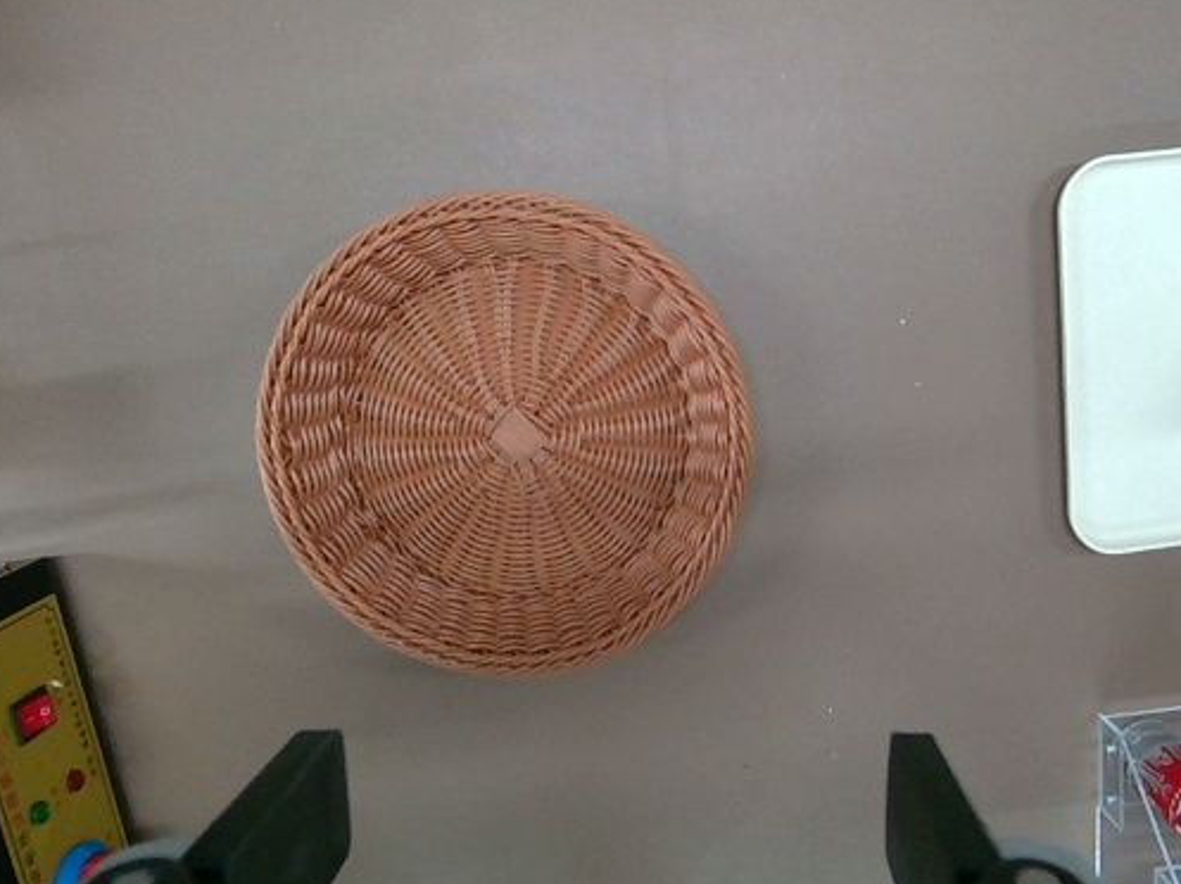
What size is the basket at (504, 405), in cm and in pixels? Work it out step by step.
Real span ~ 28.9 cm
Opposite edges: (257, 432), (749, 432)
Span in the image = 749 - 257 = 492 px
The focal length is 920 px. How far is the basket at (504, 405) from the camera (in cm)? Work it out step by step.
Distance from the camera = focal length * real span / span in the image = 920 * 28.9 / 492 = 54.0 cm
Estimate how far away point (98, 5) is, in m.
0.54
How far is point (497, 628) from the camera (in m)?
0.59
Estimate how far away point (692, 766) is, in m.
0.65
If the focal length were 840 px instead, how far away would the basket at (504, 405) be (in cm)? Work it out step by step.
Distance from the camera = focal length * real span / span in the image = 840 * 28.9 / 492 = 49.3 cm
